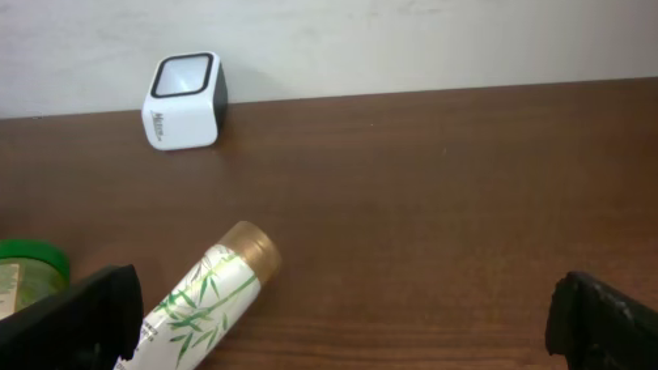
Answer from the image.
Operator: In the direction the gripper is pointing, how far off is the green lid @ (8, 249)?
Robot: 16.1 cm
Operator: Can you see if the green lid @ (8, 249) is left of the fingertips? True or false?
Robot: true
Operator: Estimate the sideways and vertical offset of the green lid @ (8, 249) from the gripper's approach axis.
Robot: 23.1 cm left and 12.0 cm down
